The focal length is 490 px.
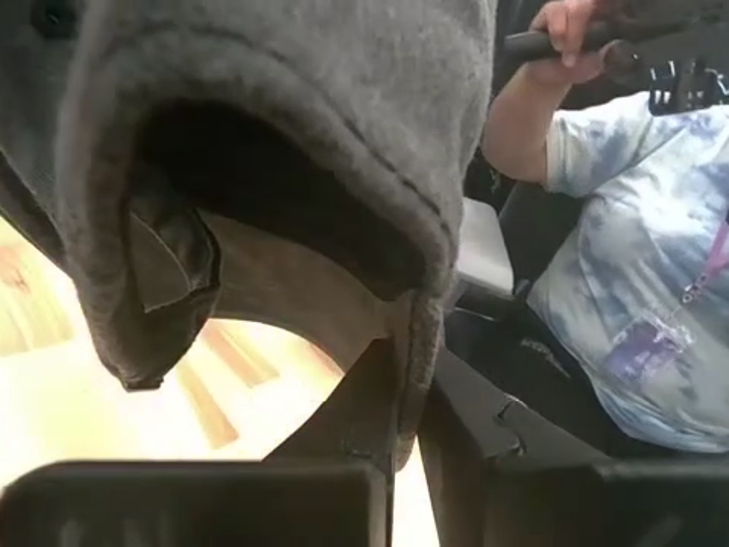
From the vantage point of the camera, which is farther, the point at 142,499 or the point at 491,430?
the point at 491,430

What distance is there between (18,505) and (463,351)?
764mm

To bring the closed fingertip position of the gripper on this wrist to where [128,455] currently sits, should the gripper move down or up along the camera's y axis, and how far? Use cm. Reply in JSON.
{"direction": "down", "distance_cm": 6.5}

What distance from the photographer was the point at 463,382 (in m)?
0.083

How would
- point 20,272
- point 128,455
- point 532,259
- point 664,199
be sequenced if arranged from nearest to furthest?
point 128,455
point 20,272
point 664,199
point 532,259

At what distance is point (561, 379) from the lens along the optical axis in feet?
2.516

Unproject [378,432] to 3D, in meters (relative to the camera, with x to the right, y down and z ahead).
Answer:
(0.002, 0.021, 0.065)

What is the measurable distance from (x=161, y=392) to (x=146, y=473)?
24.8 cm

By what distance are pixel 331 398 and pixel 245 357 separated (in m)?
0.234

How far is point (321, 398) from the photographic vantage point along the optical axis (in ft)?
0.950

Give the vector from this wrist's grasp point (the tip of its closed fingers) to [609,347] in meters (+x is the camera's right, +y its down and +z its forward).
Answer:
(0.356, 0.090, 0.621)

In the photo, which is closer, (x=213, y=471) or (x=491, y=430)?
(x=213, y=471)

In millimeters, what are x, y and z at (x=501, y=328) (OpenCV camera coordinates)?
(227, 92, 812)

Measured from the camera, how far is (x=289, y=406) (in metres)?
0.278

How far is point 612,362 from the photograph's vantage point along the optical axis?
72.6cm

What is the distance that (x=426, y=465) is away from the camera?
0.298 feet

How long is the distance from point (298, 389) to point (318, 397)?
12 mm

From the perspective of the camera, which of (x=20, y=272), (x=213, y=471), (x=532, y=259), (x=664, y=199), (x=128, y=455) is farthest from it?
(x=532, y=259)

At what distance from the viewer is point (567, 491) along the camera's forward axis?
0.139ft

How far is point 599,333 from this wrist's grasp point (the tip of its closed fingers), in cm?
72.5

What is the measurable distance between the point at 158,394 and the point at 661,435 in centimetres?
68.8

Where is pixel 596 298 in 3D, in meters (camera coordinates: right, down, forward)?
(0.354, 0.038, 0.750)

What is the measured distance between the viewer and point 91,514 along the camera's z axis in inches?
1.40

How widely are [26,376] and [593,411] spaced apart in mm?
717

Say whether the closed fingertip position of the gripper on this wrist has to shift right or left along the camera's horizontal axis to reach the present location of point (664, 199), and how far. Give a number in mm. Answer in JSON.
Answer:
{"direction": "right", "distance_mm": 396}

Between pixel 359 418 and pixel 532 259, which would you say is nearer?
pixel 359 418

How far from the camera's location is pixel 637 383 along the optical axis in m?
0.705
